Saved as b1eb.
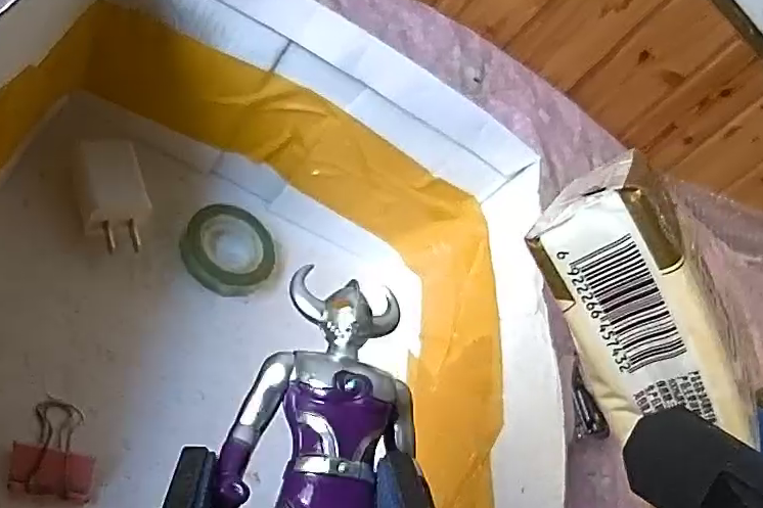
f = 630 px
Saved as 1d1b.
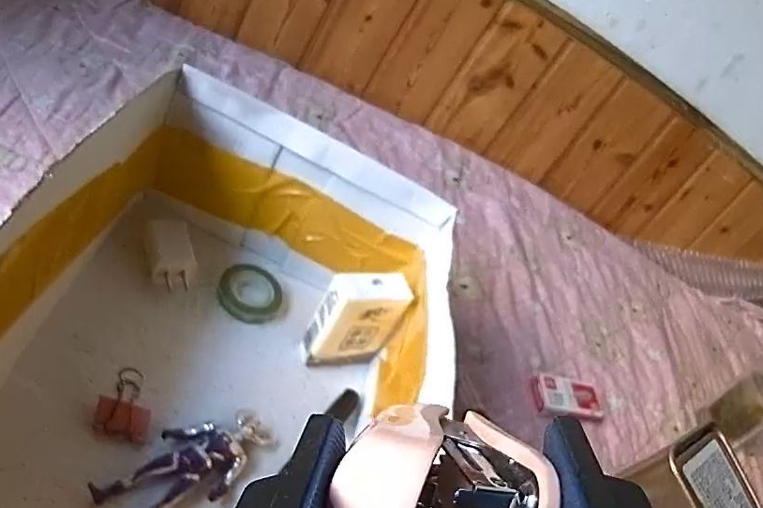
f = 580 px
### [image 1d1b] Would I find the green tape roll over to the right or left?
left

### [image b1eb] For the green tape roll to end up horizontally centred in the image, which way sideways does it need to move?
right

